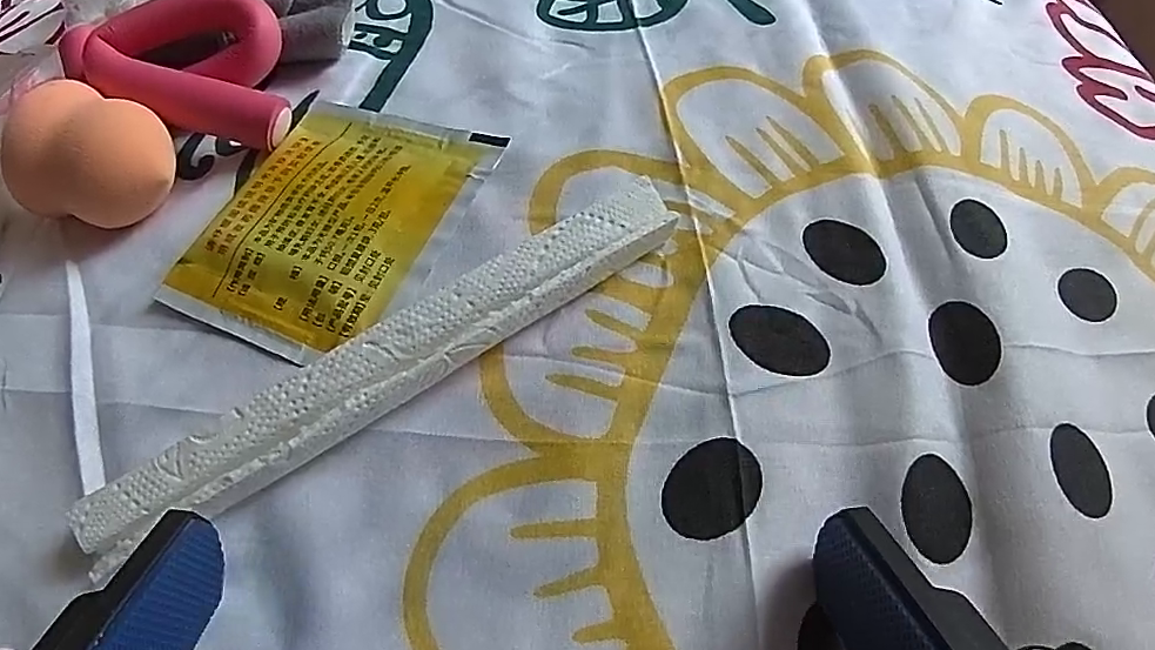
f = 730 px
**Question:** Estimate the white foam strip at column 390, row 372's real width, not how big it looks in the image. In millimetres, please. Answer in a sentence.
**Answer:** The span of the white foam strip at column 390, row 372 from edge to edge is 16 millimetres.

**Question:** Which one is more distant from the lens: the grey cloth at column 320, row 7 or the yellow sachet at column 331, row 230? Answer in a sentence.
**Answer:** Ranking the grey cloth at column 320, row 7 and the yellow sachet at column 331, row 230 by depth, the farther comes out as the grey cloth.

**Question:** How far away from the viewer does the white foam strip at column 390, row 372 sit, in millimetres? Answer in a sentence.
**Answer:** The estimated depth of the white foam strip at column 390, row 372 from the camera is 134 millimetres.

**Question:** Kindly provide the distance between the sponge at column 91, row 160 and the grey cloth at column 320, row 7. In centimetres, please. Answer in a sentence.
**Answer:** The direct distance between the sponge at column 91, row 160 and the grey cloth at column 320, row 7 works out to 8.9 centimetres.

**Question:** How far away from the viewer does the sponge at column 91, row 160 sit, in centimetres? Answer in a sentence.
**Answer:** The sponge at column 91, row 160 lies at roughly 15.4 centimetres from the camera.

